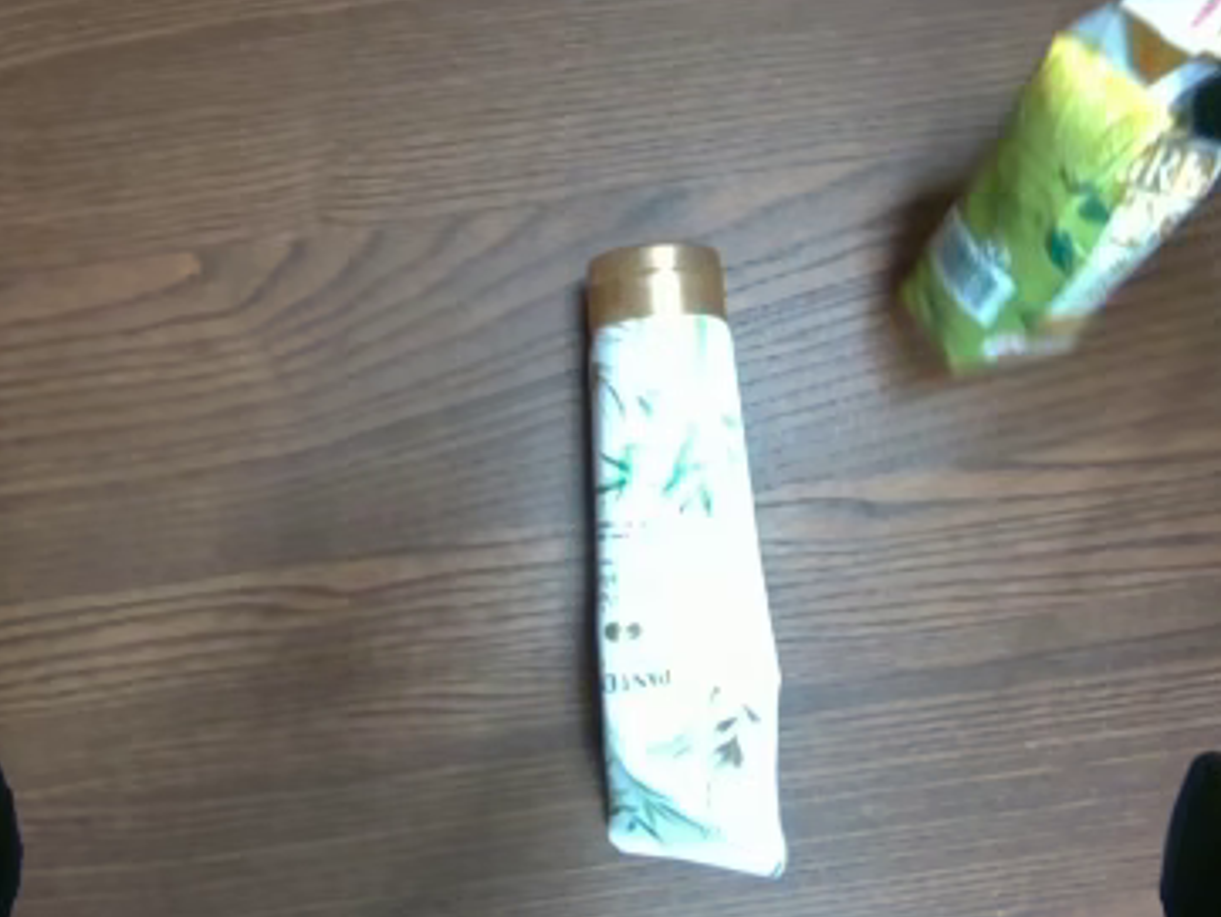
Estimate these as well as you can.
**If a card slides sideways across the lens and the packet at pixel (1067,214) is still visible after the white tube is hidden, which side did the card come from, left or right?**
left

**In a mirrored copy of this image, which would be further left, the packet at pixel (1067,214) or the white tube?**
the packet

